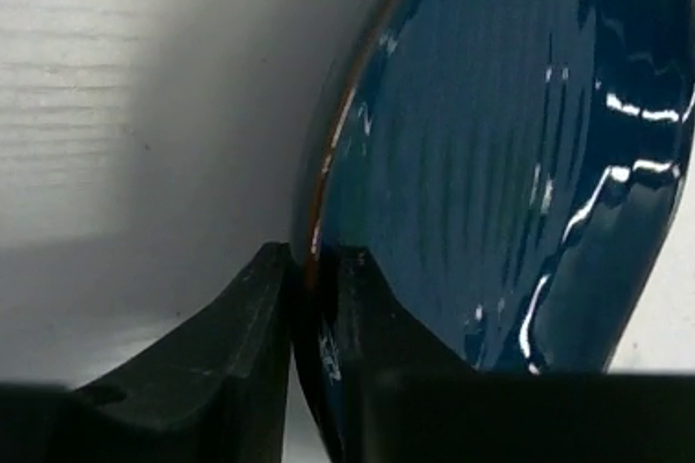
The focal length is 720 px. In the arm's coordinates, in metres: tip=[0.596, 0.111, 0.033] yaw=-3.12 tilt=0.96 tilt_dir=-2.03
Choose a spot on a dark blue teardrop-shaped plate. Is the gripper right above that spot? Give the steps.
Dark blue teardrop-shaped plate: at (502, 146)
Where the gripper would land: (256, 244)
Gap right in the picture ~ 0.061 m
Gap up in the picture ~ 0.022 m
Picture right, in the arm's axes = (cos(yaw), sin(yaw)) = (cos(-3.12), sin(-3.12)) = (-1.000, -0.022)
Picture up, in the arm's axes = (-sin(yaw), cos(yaw)) = (0.022, -1.000)
Move = gap right * picture right + gap up * picture up = 0.061 * (-1.000, -0.022) + 0.022 * (0.022, -1.000) = (-0.061, -0.023) m
Target = tip + move = (0.596, 0.111) + (-0.061, -0.023) = (0.535, 0.088) m
Length of the move = sqrt((-0.061)**2 + (-0.023)**2) = 0.065 m
Lined up (within 0.02 m)? 0.065 >= 0.02, so no
